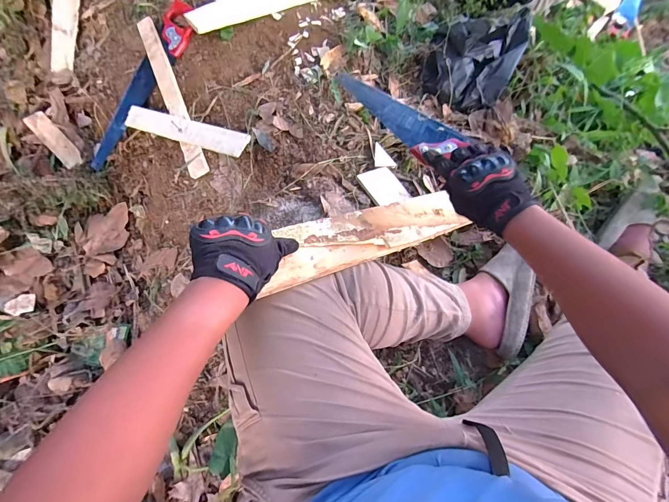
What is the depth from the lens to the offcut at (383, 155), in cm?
83.8
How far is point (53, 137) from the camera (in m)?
0.910
